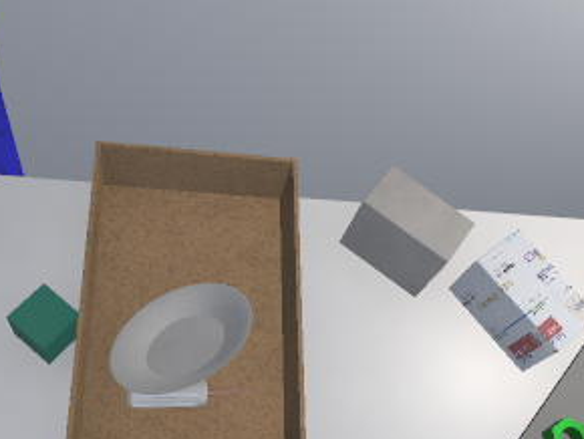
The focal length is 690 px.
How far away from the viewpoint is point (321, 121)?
0.965 m

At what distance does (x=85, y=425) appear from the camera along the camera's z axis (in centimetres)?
61.2

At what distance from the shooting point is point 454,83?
35.76 inches

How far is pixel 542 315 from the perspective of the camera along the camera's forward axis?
27.16 inches

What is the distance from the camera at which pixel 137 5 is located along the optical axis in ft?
2.542

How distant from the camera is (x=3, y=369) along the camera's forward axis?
2.050 ft

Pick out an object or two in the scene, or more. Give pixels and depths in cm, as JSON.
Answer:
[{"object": "box", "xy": [522, 301], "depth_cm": 69.3}, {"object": "nut", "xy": [574, 435], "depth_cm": 69.3}]

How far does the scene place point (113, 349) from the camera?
64.0 cm

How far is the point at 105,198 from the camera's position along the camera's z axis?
2.400 feet
